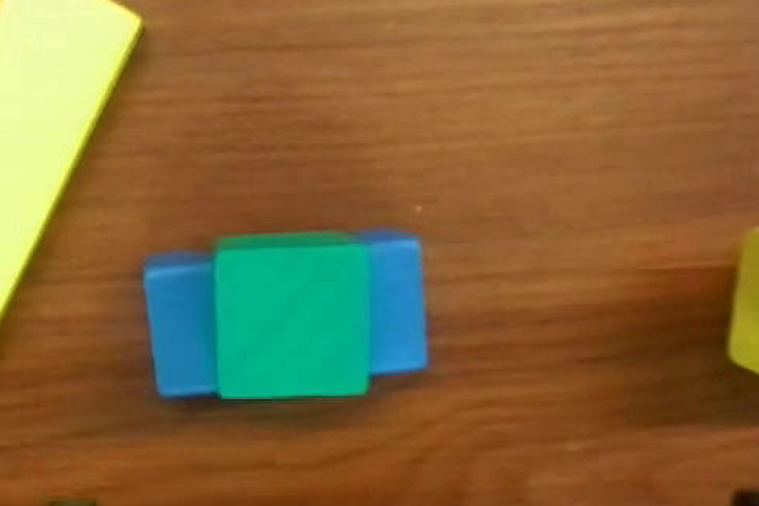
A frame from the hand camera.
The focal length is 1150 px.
Compute the norm of the vector from the arched blue block @ (399, 302) to the smooth green cube @ (293, 316).
(A) 0.015 m (B) 0.035 m (C) 0.023 m
Answer:
(B)
Let me know the depth of the arched blue block.
(A) 0.053 m (B) 0.114 m (C) 0.249 m
Answer:
(C)
Tell me if the smooth green cube would slide into a 0.01 m opening without touching the sides.
(A) Yes (B) No
Answer:
(B)
Let me know the depth of the smooth green cube.
(A) 1.327 m (B) 0.734 m (C) 0.406 m (D) 0.224 m
Answer:
(D)
